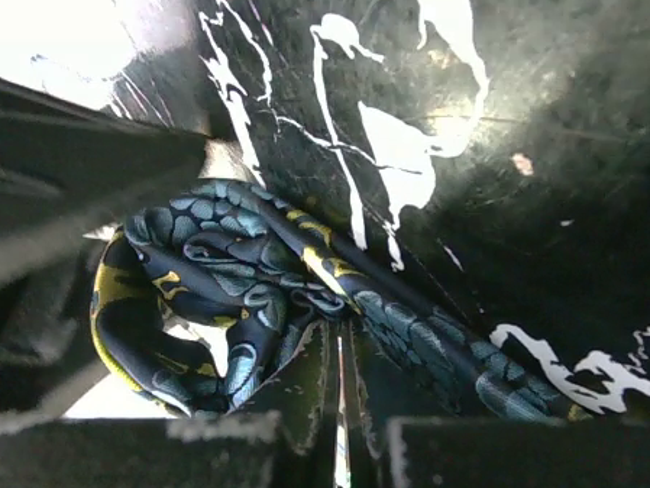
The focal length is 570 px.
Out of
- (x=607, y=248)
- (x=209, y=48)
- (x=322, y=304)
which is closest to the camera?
(x=607, y=248)

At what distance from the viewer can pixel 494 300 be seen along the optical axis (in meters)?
0.09

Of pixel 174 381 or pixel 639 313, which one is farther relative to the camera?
pixel 174 381

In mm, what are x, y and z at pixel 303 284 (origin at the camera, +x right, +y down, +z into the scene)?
(-5, 9, 132)

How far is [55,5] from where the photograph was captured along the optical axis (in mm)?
176

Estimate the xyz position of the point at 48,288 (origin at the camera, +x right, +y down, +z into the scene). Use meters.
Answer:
(-0.095, 0.015, 0.198)

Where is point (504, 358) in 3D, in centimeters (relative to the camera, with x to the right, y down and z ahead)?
(3.1, 2.0, 9.8)

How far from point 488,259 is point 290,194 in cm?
5.9

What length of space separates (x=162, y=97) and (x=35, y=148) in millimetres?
35

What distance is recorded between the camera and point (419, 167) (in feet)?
0.26

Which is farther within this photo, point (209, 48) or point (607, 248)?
point (209, 48)

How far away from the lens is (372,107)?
0.254ft

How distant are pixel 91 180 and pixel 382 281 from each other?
73 mm

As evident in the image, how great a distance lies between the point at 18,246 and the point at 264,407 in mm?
78

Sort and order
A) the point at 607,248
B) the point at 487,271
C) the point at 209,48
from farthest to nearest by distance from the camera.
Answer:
the point at 209,48, the point at 487,271, the point at 607,248

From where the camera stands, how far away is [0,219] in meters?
0.13

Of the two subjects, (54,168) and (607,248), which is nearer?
(607,248)

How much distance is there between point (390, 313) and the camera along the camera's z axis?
0.350ft

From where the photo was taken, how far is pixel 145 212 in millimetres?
153

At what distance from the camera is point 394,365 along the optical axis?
10.1 centimetres

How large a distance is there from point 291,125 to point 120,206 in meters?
0.06

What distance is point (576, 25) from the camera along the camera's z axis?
4.5 cm

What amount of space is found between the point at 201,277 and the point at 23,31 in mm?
186
